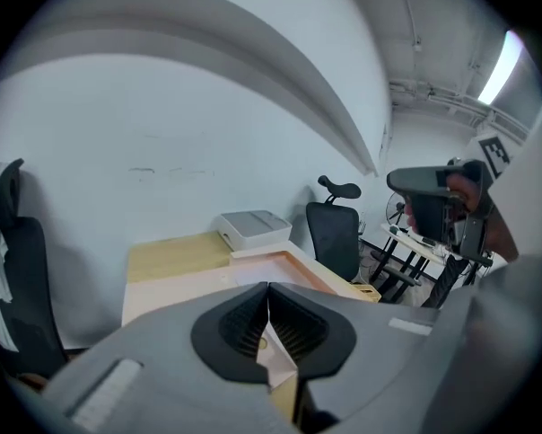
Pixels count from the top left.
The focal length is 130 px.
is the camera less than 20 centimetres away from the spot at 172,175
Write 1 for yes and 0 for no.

0

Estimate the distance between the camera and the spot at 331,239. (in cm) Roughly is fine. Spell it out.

Eighty-six centimetres.

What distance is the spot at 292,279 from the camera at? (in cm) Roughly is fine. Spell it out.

Forty centimetres.

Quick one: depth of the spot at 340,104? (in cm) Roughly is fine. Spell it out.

Fifty-nine centimetres.

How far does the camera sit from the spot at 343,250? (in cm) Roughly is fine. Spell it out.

Eighty-nine centimetres.

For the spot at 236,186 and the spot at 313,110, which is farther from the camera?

The spot at 313,110.

